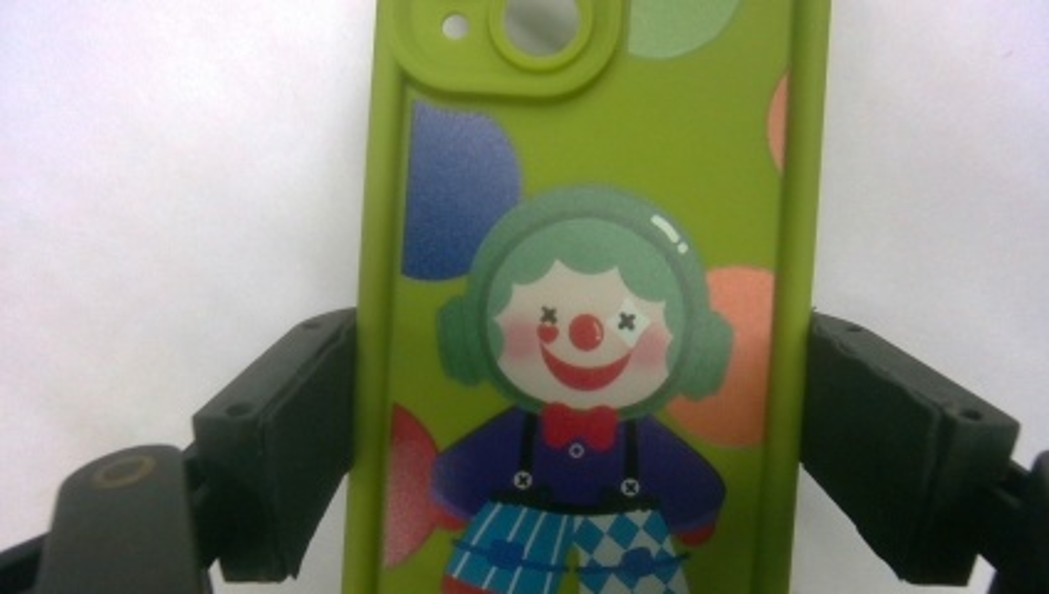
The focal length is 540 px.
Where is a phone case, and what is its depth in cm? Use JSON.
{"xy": [592, 184], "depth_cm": 7.9}
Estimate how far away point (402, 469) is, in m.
0.082
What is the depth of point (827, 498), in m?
0.110
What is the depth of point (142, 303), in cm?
11.9
